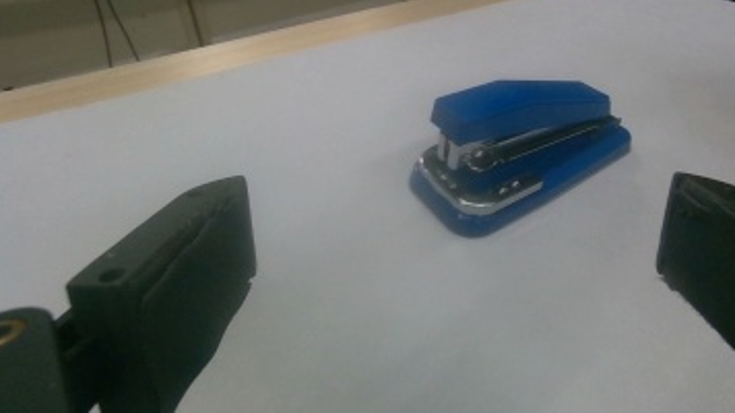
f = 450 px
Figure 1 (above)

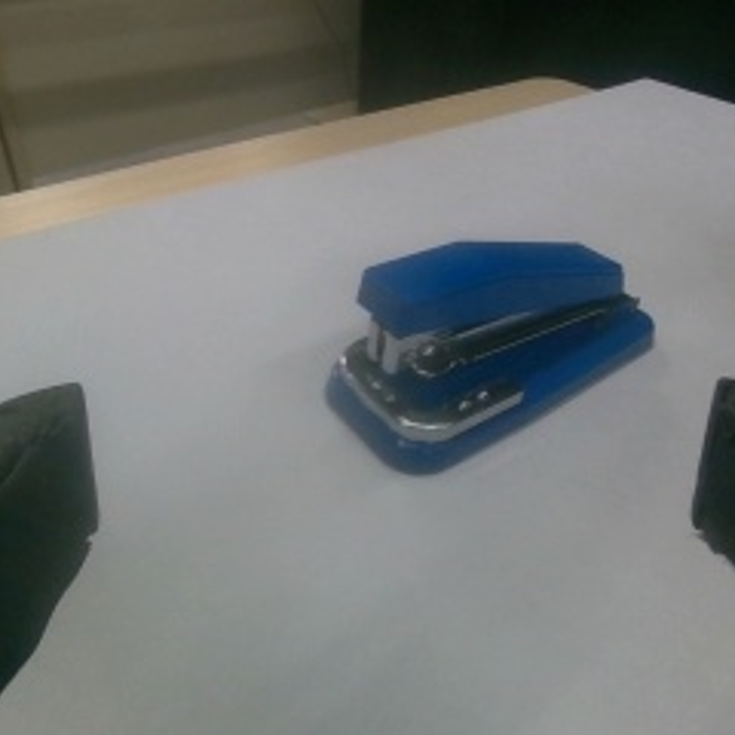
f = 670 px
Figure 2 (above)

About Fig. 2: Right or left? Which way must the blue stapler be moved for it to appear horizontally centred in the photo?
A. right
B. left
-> B
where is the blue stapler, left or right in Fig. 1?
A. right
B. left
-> A
